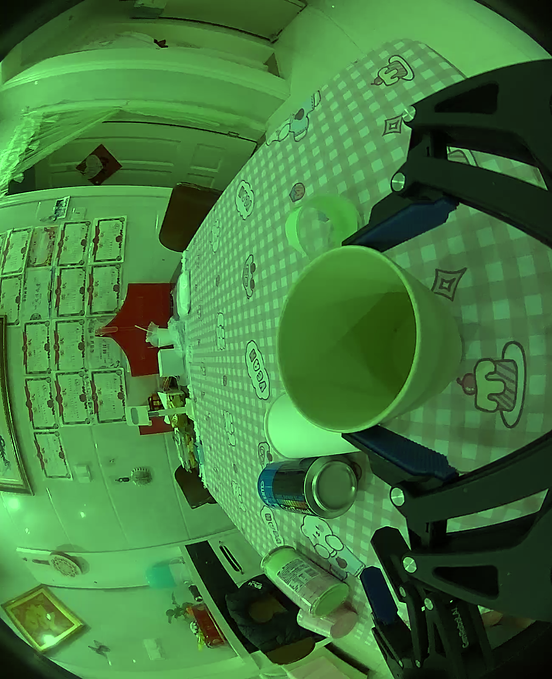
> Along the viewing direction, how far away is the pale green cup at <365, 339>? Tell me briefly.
Around 15.3 centimetres.
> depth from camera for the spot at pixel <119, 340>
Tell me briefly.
Maybe 97.0 centimetres.
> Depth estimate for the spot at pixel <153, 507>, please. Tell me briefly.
112.9 centimetres or so.
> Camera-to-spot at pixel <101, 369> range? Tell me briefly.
The spot at pixel <101, 369> sits about 108.3 centimetres away.
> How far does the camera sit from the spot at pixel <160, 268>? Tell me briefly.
Maybe 126.4 centimetres.
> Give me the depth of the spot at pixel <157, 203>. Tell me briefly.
I'd estimate 125.2 centimetres.
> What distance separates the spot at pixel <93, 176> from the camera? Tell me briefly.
147.5 centimetres.
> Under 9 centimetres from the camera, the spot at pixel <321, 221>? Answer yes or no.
no
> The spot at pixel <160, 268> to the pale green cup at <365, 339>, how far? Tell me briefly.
Close to 135.8 centimetres.
